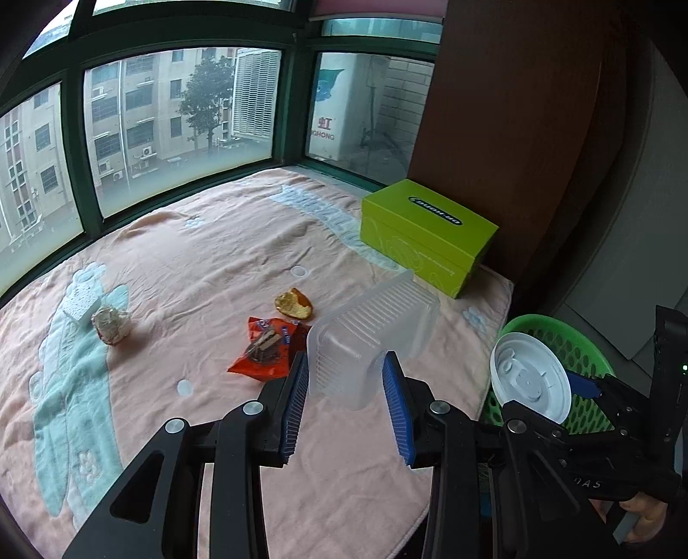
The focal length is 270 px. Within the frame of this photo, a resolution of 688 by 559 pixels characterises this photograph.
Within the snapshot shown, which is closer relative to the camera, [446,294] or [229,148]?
[446,294]

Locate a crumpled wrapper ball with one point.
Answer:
(112,324)

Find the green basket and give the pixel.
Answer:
(576, 344)

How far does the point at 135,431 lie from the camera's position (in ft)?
0.597

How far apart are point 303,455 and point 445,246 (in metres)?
0.319

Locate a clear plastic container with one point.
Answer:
[371, 333]

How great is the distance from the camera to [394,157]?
3.647ft

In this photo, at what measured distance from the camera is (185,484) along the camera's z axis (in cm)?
4.9

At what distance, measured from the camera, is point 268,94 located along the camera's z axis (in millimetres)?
604

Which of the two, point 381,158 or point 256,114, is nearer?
point 256,114

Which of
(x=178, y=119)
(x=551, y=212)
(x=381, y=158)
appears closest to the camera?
(x=551, y=212)

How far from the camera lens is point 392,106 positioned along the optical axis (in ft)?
3.271

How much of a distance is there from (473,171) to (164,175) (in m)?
0.701

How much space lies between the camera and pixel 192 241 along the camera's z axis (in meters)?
0.420

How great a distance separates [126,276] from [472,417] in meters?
0.543

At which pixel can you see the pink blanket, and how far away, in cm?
(206, 257), 39.2 cm

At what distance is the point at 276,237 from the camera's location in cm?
44.4

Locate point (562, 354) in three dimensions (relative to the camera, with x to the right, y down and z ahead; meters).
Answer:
(0.380, 0.106, 0.333)

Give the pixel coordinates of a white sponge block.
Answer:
[79,303]

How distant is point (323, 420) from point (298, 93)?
2.737ft

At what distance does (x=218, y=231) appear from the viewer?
1.477ft

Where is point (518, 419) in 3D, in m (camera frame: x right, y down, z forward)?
(0.057, 0.041, 0.065)

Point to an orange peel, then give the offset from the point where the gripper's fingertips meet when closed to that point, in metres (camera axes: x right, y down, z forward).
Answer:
(295, 303), offset (-0.059, -0.022, 0.194)
